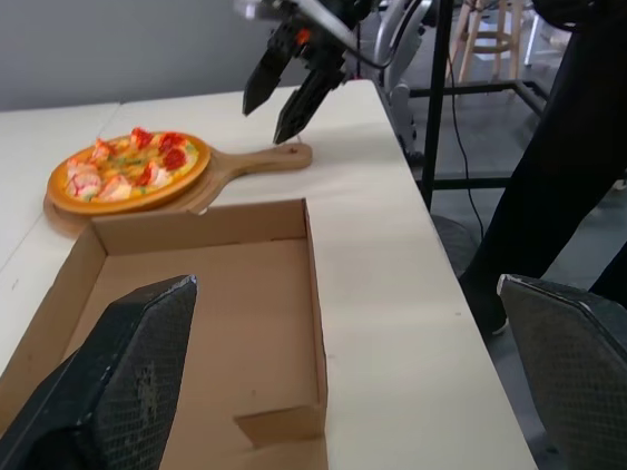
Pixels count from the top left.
What depth does the camera see the spot at (x=545, y=417) at? Answer in cm. No need to be exact. Digits only.

8

What depth does the camera see the spot at (x=314, y=283) at? Answer in cm. No need to be exact. Digits only.

31

How far is the spot at (x=354, y=336) from the spot at (x=306, y=292)? Answer in cm. No need to be exact. Digits only.

6

Okay, the spot at (x=545, y=303) versus the spot at (x=215, y=174): which one's closer to the camera?

spot at (x=545, y=303)

